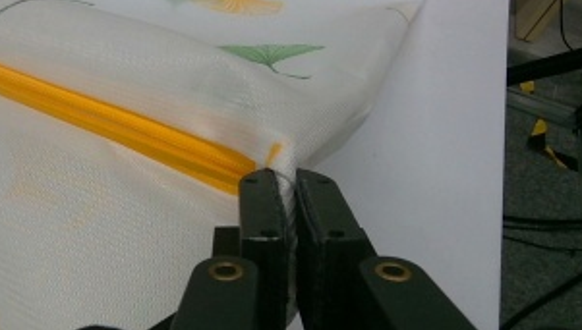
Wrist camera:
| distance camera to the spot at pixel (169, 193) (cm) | 16 |
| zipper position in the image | (78, 109) |
